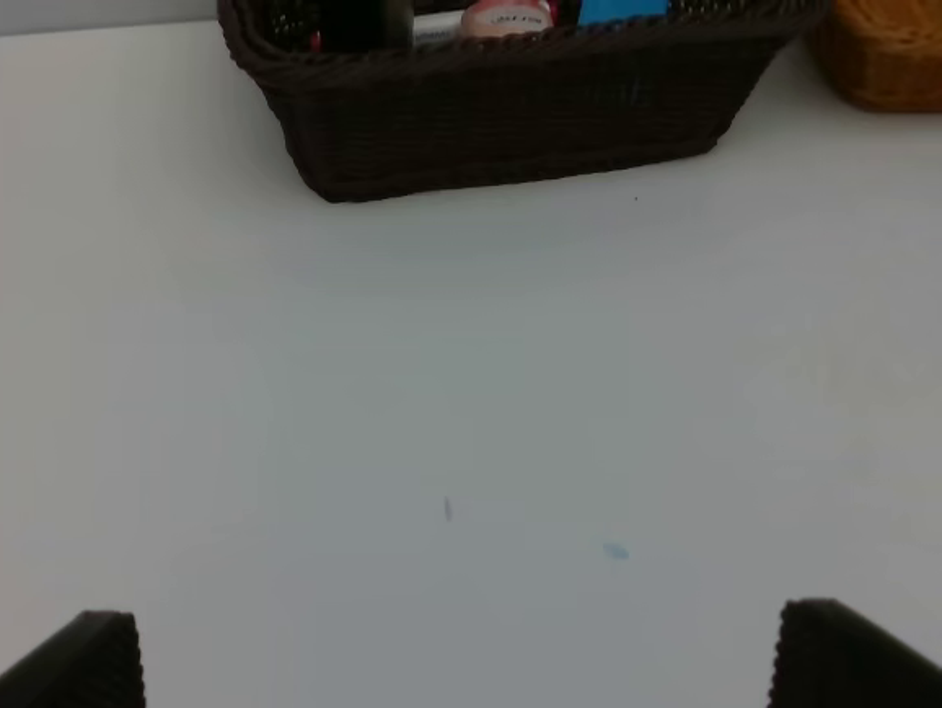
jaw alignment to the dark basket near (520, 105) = 4.3 centimeters right, 1.8 centimeters up
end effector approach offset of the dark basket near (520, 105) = 39.5 centimeters
